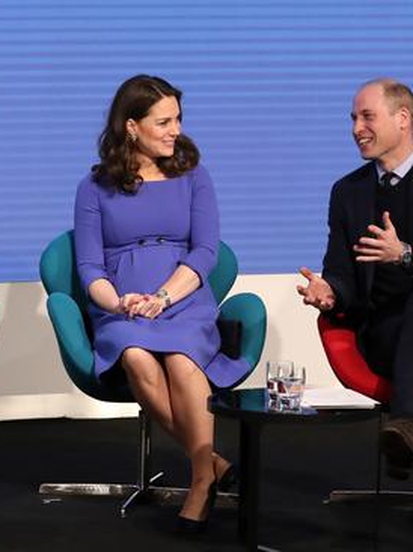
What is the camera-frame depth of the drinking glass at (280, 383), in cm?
870.3
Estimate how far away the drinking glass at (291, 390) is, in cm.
866.4
